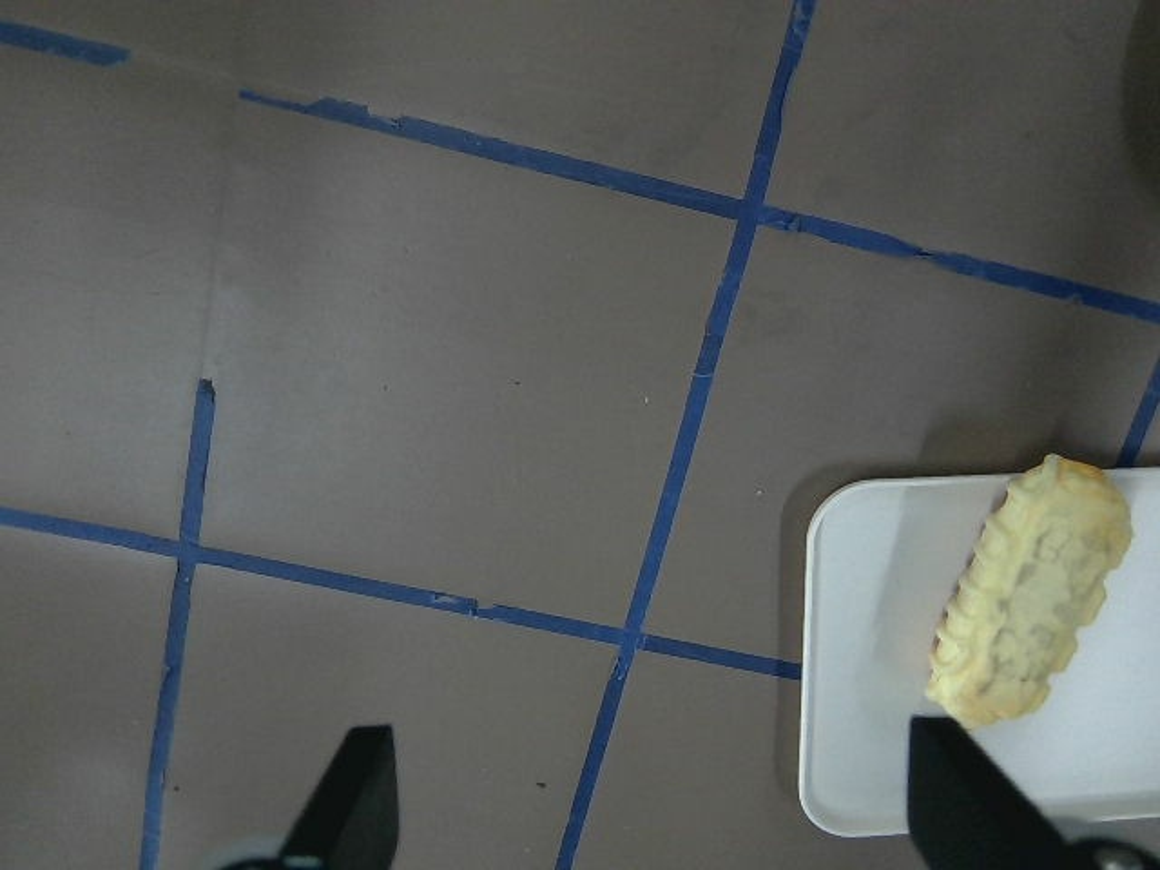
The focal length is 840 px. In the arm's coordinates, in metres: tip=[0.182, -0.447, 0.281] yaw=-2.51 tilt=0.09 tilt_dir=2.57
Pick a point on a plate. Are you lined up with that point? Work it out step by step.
Plate: pixel (889, 544)
Spot straight below the gripper: (588, 437)
Error right in the image ≈ 0.162 m
Error up in the image ≈ -0.064 m
Image right, in the arm's axes = (cos(yaw), sin(yaw)) = (cos(-2.51), sin(-2.51)) = (-0.807, -0.590)
Image up, in the arm's axes = (-sin(yaw), cos(yaw)) = (0.590, -0.807)
Move = error right × image right + error up × image up = 0.162 × (-0.807, -0.590) + (-0.064) × (0.590, -0.807) = (-0.168, -0.044) m
Goal = tip + move = (0.182, -0.447) + (-0.168, -0.044) = (0.014, -0.491) m
Length of the move = √((-0.168)² + (-0.044)²) = 0.174 m
Lined up (within 0.02 m)? 0.174 ≥ 0.02, so no
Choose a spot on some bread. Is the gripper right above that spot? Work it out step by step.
Bread: pixel (1048, 548)
Spot straight below the gripper: (588, 437)
Error right in the image ≈ 0.227 m
Error up in the image ≈ -0.055 m
Image right, in the arm's axes = (cos(yaw), sin(yaw)) = (cos(-2.51), sin(-2.51)) = (-0.807, -0.590)
Image up, in the arm's axes = (-sin(yaw), cos(yaw)) = (0.590, -0.807)
Move = error right × image right + error up × image up = 0.227 × (-0.807, -0.590) + (-0.055) × (0.590, -0.807) = (-0.216, -0.090) m
Goal = tip + move = (0.182, -0.447) + (-0.216, -0.090) = (-0.034, -0.537) m
Length of the move = √((-0.216)² + (-0.090)²) = 0.234 m
Lined up (within 0.02 m)? 0.234 ≥ 0.02, so no
